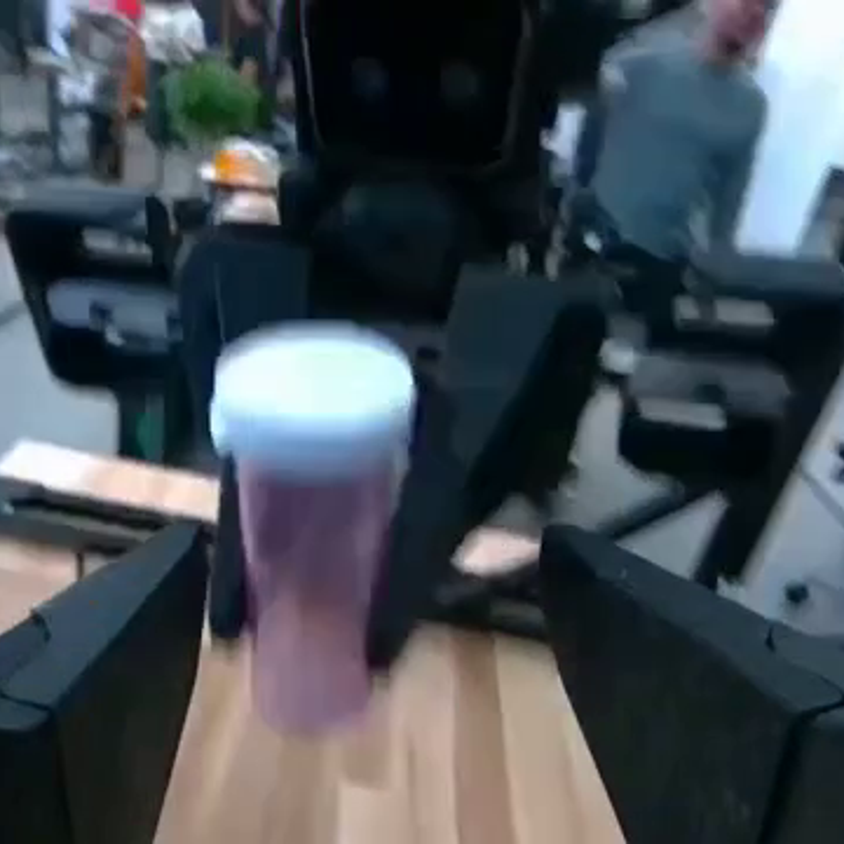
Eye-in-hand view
how far to strafe and how far to raise or lower to aim at the bottle at (x=315, y=540) -> Left by 0.011 m, up by 0.004 m
Looking at this photo, what's the depth of the bottle at (x=315, y=540)? -> 0.107 m
